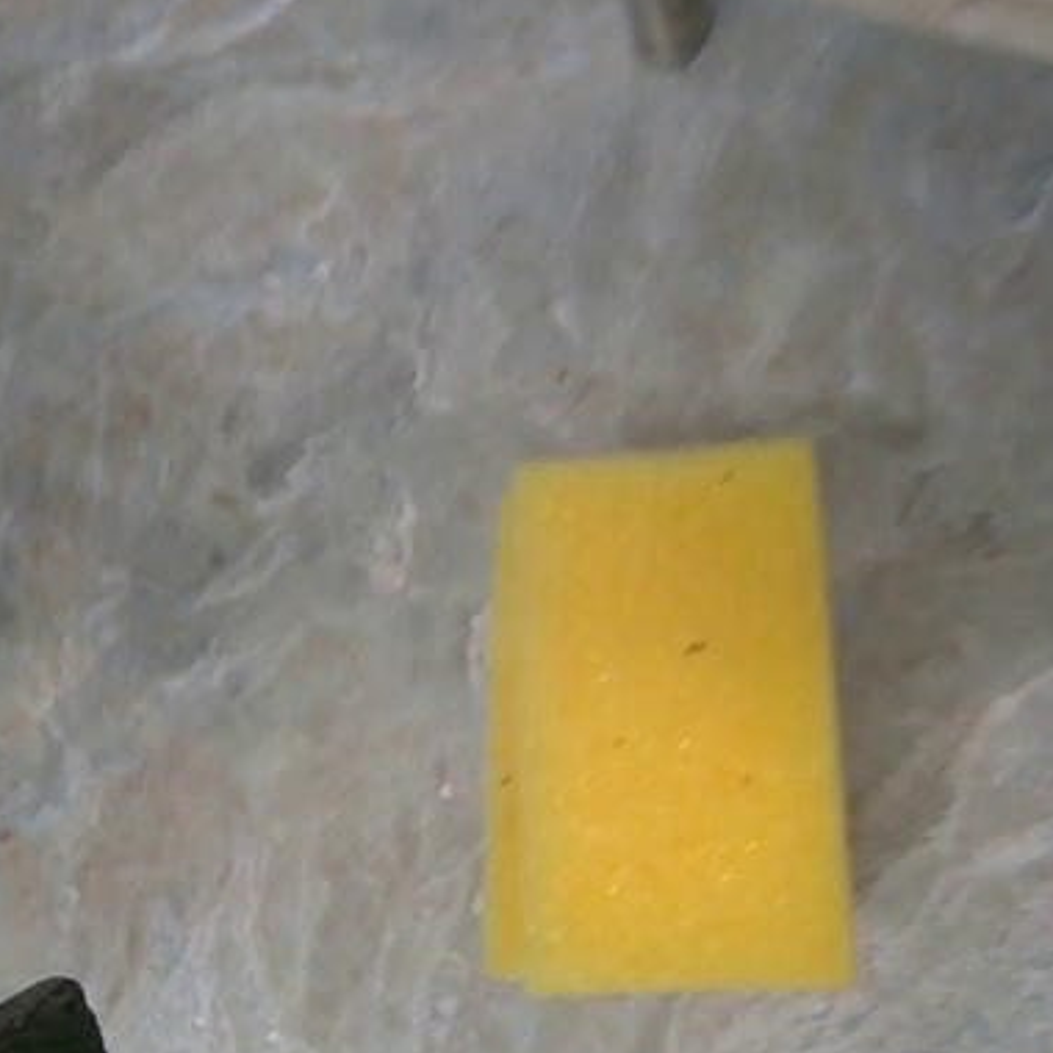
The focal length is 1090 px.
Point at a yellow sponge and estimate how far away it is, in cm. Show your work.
Pixel: (666, 852)
Opposite edges: (659, 455), (670, 986)
Size in the image = sqrt((670 - 659)^2 + (986 - 455)^2) = 531 px
True size ≈ 11.1 cm
Distance from the camera = focal length * true size / size in the image = 1090 * 11.1 / 531 = 22.8 cm
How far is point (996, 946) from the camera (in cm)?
24.7
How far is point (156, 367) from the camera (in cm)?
31.3
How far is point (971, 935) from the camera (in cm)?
24.8
